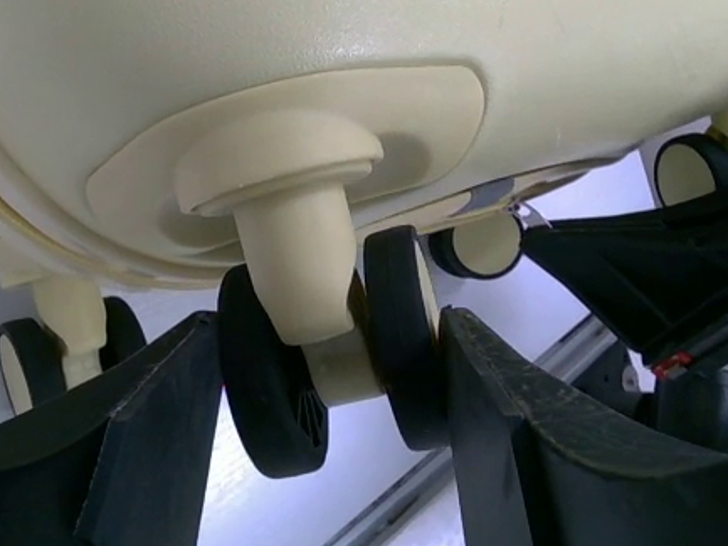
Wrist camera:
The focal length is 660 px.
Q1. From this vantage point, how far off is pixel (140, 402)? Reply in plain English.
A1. The photo places pixel (140, 402) at a depth of 9.3cm.

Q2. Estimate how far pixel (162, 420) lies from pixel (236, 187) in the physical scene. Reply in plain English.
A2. The straight-line distance between pixel (236, 187) and pixel (162, 420) is 4.9cm.

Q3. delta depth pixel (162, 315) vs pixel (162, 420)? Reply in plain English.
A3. The depth gap between pixel (162, 420) and the farther pixel (162, 315) is 23.2cm.

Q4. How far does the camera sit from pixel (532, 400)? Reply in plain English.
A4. From the viewpoint of this photo, pixel (532, 400) is 9.0cm away.

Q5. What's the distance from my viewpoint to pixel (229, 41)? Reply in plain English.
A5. Pixel (229, 41) lies at roughly 12.2cm from the camera.

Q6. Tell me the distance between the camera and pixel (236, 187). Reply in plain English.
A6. Pixel (236, 187) is at a depth of 13.0cm.

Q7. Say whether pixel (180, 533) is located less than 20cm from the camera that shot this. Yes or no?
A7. yes

